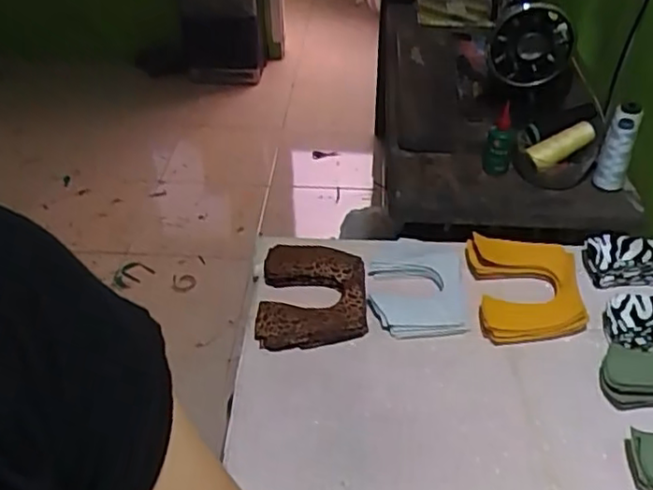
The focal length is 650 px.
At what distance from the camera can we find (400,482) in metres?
0.654

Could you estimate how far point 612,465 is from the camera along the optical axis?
657mm

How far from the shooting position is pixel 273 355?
0.781 m

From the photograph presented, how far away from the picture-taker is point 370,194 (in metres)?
2.431

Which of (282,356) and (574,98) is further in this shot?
(574,98)

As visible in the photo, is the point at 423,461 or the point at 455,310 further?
the point at 455,310

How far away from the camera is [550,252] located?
85.1cm

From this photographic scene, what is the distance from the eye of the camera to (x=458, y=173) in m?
1.102

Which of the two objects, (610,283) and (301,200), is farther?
(301,200)

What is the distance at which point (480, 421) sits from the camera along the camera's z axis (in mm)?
715

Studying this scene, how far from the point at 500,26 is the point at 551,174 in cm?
27.9

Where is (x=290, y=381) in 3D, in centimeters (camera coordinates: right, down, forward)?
(-4.2, 15.8, 75.4)

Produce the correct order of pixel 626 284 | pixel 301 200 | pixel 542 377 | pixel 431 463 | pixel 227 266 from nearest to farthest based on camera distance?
pixel 431 463 < pixel 542 377 < pixel 626 284 < pixel 227 266 < pixel 301 200

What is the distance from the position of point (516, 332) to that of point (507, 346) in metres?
0.022

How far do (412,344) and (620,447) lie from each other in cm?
25.1

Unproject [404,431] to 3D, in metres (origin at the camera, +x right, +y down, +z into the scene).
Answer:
(0.084, 0.202, 0.706)

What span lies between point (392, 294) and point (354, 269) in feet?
0.197

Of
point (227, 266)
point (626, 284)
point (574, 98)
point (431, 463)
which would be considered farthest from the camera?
point (227, 266)

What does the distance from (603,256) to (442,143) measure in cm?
40.6

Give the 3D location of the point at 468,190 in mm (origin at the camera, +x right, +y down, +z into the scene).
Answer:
(232, -89, 1066)

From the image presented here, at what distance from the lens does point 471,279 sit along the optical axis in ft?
2.826

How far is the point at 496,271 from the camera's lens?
86.4 cm

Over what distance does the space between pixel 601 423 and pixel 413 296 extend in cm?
27.0
